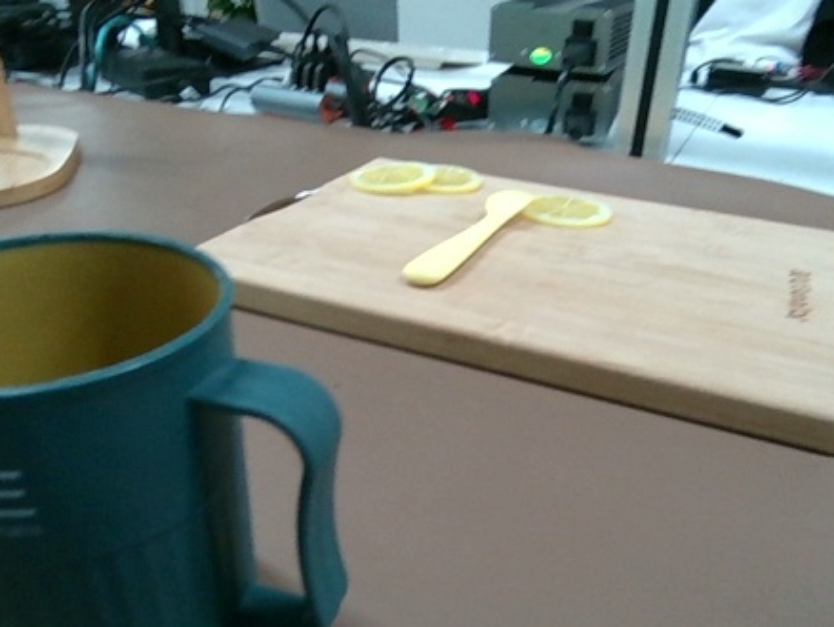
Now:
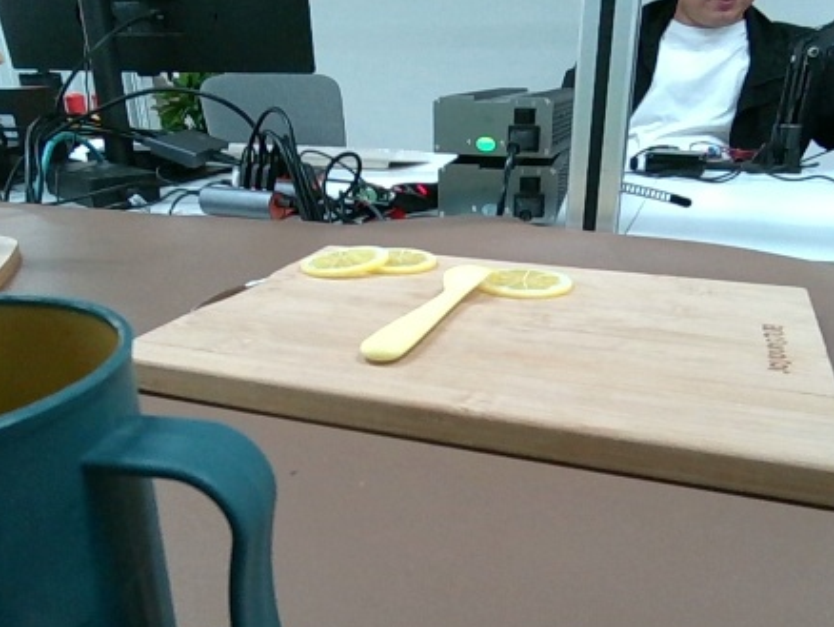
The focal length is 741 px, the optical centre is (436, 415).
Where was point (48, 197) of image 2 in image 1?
[102, 85]
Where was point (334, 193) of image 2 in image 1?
[384, 97]
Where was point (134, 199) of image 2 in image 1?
[186, 91]
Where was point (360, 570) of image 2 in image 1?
[394, 477]
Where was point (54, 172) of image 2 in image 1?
[107, 58]
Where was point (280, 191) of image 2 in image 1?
[331, 93]
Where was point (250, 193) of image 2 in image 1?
[301, 93]
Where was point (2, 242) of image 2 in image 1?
[63, 136]
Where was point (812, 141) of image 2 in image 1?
out of view
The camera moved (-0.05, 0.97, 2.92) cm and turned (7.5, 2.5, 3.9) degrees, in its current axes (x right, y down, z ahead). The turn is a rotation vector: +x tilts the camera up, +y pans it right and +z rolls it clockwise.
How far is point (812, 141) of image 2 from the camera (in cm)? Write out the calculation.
Match in image 1: out of view, so can't triangulate
Depth by eye ≈ 121.6 cm
